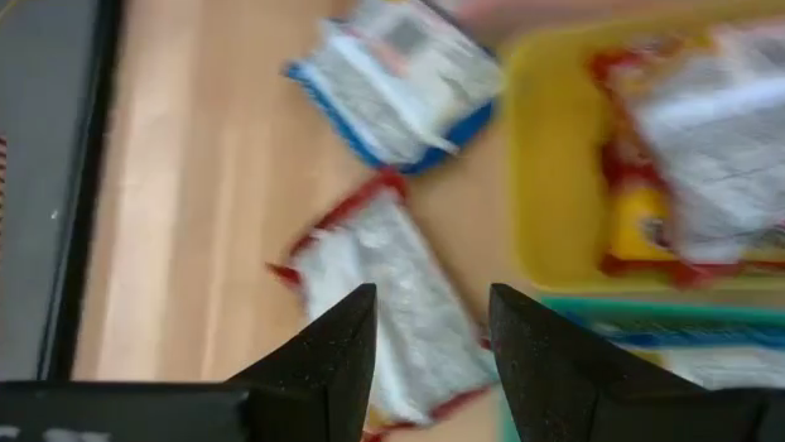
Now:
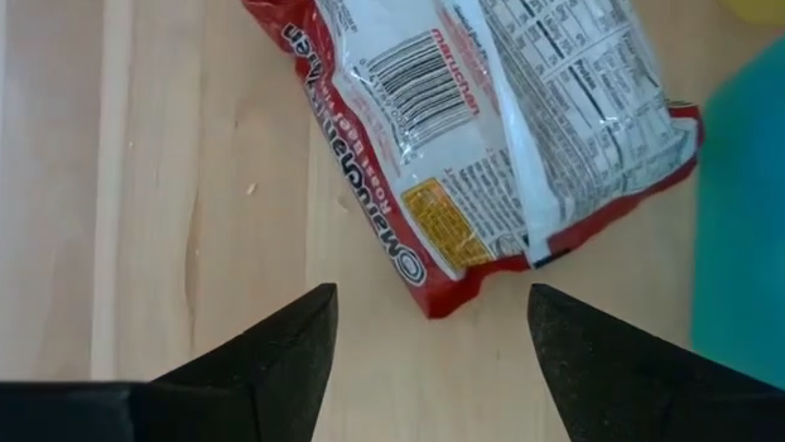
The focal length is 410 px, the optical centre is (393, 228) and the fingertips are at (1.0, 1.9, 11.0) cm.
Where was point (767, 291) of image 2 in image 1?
out of view
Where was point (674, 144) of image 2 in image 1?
[476, 371]
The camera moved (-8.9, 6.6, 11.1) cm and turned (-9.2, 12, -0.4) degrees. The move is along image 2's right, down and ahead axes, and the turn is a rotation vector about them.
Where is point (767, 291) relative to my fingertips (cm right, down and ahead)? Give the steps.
In image 1: out of view, so can't triangulate
Depth: about 11.7 cm
Right of the camera = (x - centre x) * depth / focal length = (767 - 393) * 11.7 / 410 = 10.7 cm
Down from the camera = (y - centre y) * depth / focal length = (291 - 228) * 11.7 / 410 = 1.8 cm
Offset = (right, down, depth) - fingertips = (10.7, 1.8, 11.7) - (1.0, 1.9, 11.0) = (9.7, -0.1, 0.7) cm
Between the fingers? no
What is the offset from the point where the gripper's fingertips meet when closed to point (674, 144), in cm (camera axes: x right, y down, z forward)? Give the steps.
In image 1: (476, 371)
Lens distortion: small
With the camera's turn undone = (476, 371) rotated by (9.2, -12, 0.4) degrees = (387, 299)
Disparity in x = 387 - 674 = -287 px
Pixels from centre = 387 - 393 = -6 px
Depth = (focal length * move right - pixels from centre * move ahead) / disparity = (410 * (-8.9) - (-6) * 11.1) / (-287) = (-3649 - (-66.6)) / (-287) = -3582.4 / (-287) = 12.5 cm
Right of the camera = (x - centre x) * depth / focal length = (674 - 393) * 12.5 / 410 = 8.6 cm
Down from the camera = (y - centre y) * depth / focal length = (144 - 228) * 12.5 / 410 = -2.6 cm
Offset = (right, down, depth) - fingertips = (8.6, -2.6, 12.5) - (1.0, 1.9, 11.0) = (7.6, -4.5, 1.5) cm
Between the fingers? no
